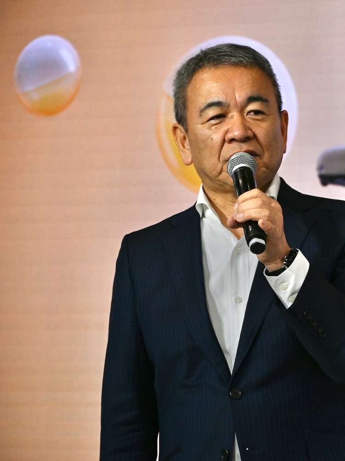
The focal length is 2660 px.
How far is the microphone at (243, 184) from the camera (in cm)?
442.1
